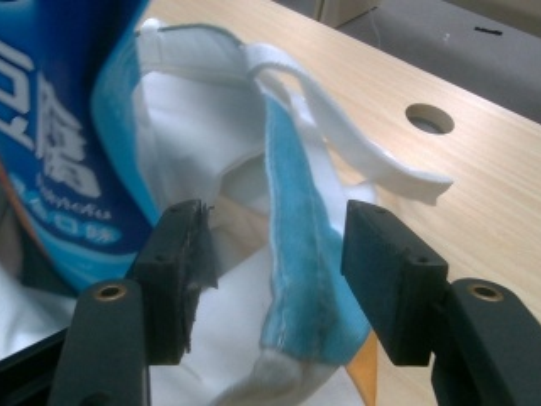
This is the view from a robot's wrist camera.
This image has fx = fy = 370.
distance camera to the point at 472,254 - 28.5 centimeters
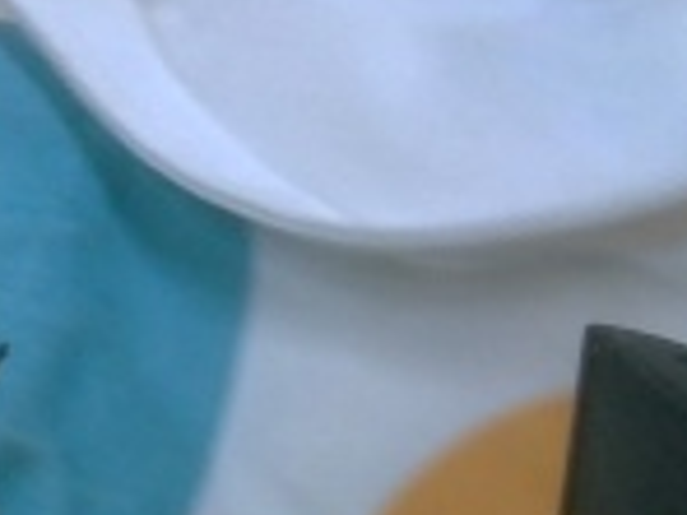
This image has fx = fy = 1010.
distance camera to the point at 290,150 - 18.5 centimeters
